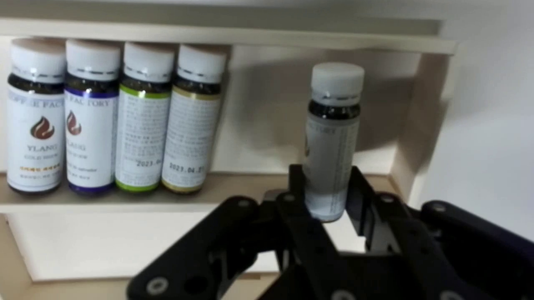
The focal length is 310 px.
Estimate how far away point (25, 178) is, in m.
0.16
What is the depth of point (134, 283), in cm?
8.2
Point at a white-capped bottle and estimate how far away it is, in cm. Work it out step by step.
Position in the image: (333, 138)
Edges: (305, 139), (356, 144)
Apparent size = sqrt((356 - 305)^2 + (144 - 139)^2) = 51 px
Real size: about 2.4 cm
Distance from the camera = focal length * real size / apparent size = 310 * 2.4 / 51 = 14.6 cm
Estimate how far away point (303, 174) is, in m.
0.15
